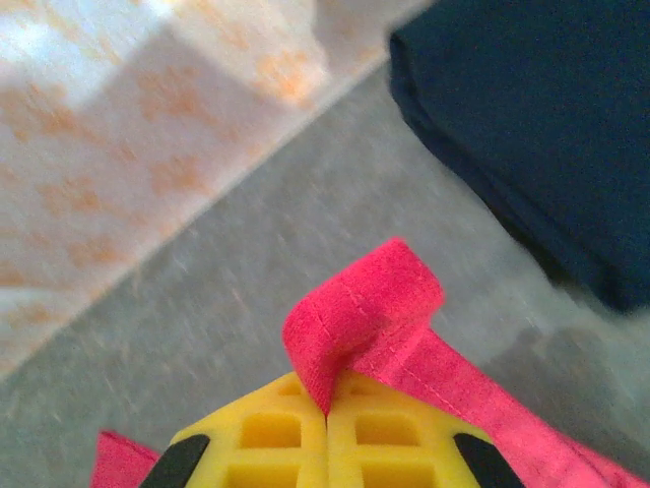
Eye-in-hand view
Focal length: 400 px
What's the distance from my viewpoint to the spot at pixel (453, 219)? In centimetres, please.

About 28.1 cm.

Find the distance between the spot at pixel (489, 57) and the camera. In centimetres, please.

About 22.4 cm.

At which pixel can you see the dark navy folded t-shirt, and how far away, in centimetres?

(538, 122), 20.7 cm

